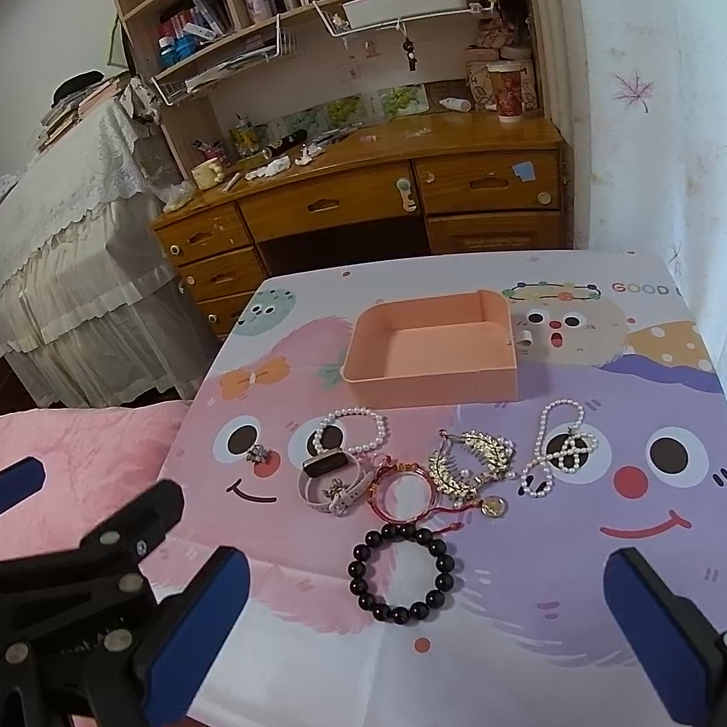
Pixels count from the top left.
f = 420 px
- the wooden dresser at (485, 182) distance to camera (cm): 85.7
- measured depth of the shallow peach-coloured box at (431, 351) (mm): 487
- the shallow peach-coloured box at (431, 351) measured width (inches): 7.3
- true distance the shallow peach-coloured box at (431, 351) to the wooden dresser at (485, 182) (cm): 61.7
